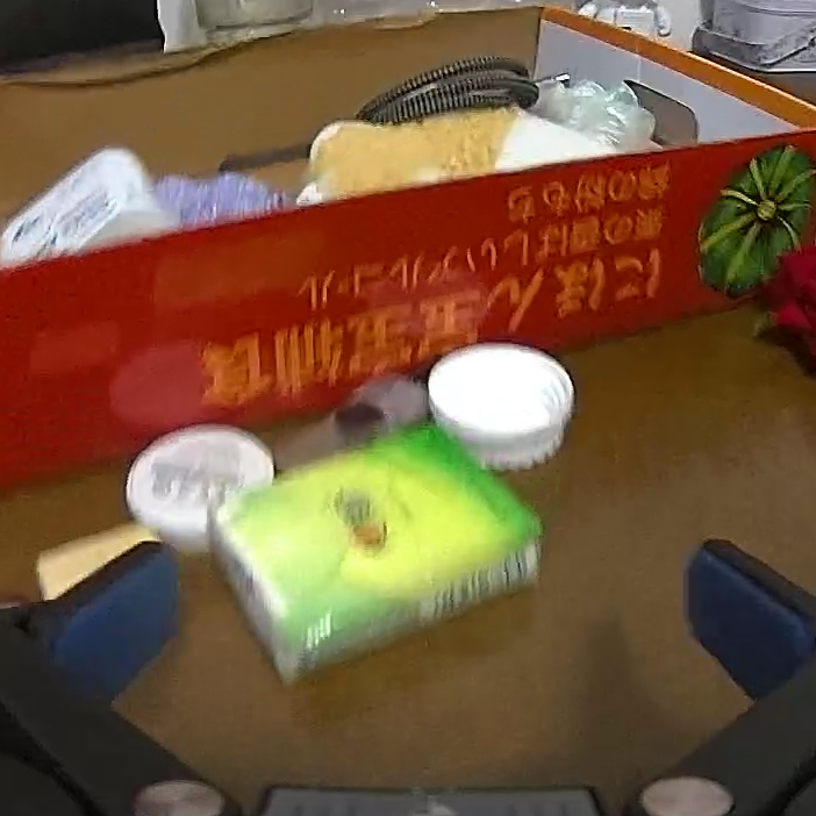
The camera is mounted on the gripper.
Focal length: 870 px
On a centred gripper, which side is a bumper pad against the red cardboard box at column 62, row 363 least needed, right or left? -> right
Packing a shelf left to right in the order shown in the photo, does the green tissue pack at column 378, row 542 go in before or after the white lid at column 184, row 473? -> after
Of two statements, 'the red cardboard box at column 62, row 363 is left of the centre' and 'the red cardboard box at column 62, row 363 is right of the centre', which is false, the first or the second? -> the second
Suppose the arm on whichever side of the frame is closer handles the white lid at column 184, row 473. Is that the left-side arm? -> yes
